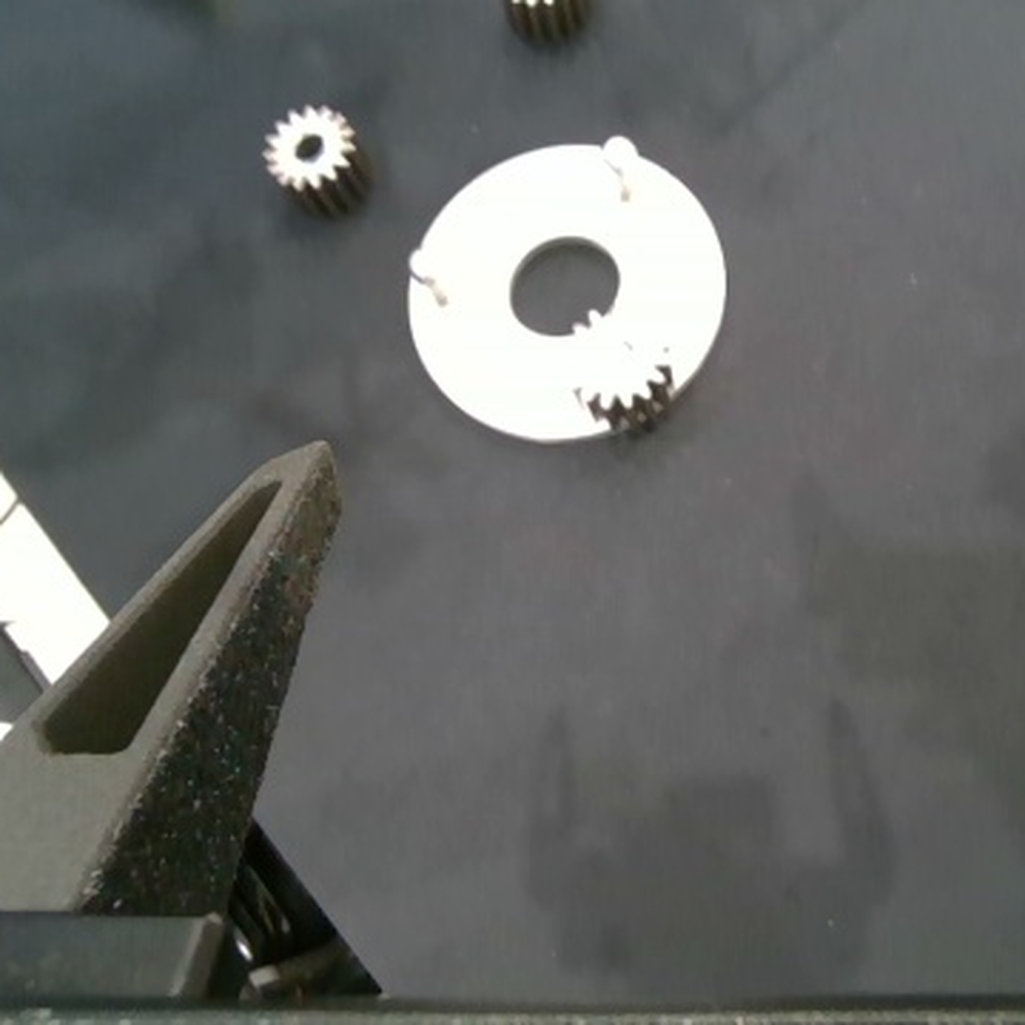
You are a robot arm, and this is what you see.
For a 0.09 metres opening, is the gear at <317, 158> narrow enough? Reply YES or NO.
YES
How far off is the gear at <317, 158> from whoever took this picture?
~16.6 inches
